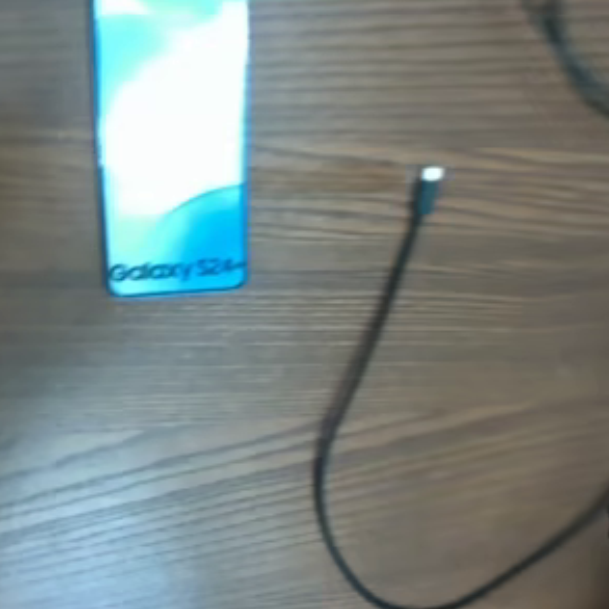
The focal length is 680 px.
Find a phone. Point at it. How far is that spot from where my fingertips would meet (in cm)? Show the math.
Where the fingertips would meet: at (250, 495), depth ≈ 9.5 cm
Phone: at (169, 25), depth ≈ 33.5 cm
Ahead = object depth - fingertip depth = 33.5 - 9.5 = 24.0 cm
Right of the fingertips ≈ -4.3 cm
Down from the fingertips ≈ -14.8 cm
Straight-line distance = √(ahead² + right² + down²) = √(24.0² + (-4.3)² + (-14.8)²) = 28.5 cm
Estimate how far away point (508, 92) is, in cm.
39.7
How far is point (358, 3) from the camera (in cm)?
36.4
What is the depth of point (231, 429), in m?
0.393
